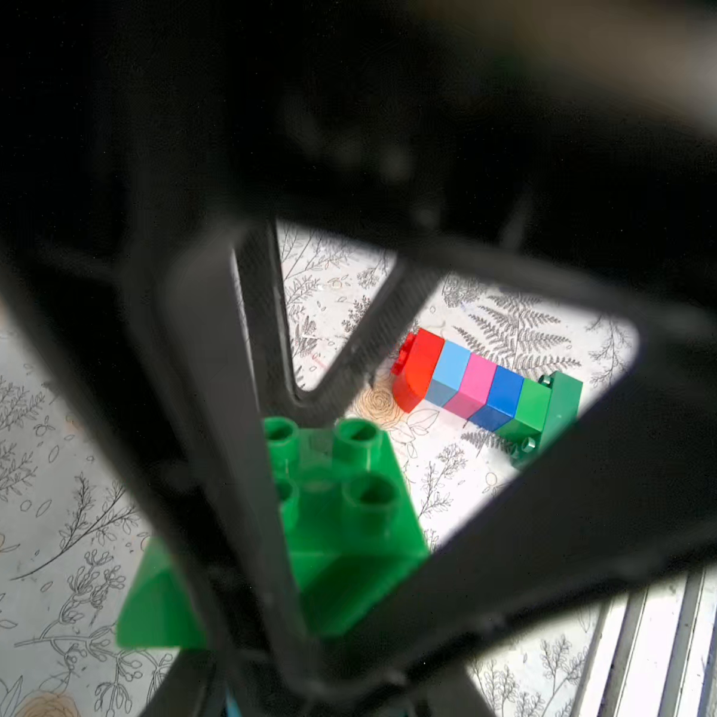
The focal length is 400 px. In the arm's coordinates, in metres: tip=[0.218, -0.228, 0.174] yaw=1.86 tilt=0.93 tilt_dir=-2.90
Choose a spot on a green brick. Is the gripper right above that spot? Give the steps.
Green brick: at (524, 426)
Going straight down, the gripper lands at: (292, 578)
Error right in the picture ≈ 0.152 m
Error up in the picture ≈ 0.083 m
Picture right, in the arm's axes = (cos(yaw), sin(yaw)) = (cos(1.86), sin(1.86)) = (-0.285, 0.958)
Picture up, in the arm's axes = (-sin(yaw), cos(yaw)) = (-0.958, -0.285)
Move = error right × picture right + error up × picture up = 0.152 × (-0.285, 0.958) + 0.083 × (-0.958, -0.285) = (-0.123, 0.122) m
Target = tip + move = (0.218, -0.228) + (-0.123, 0.122) = (0.095, -0.106) m
Distance to move = √((-0.123)² + 0.122²) = 0.173 m
Lined up (within 0.02 m)? 0.173 ≥ 0.02, so no
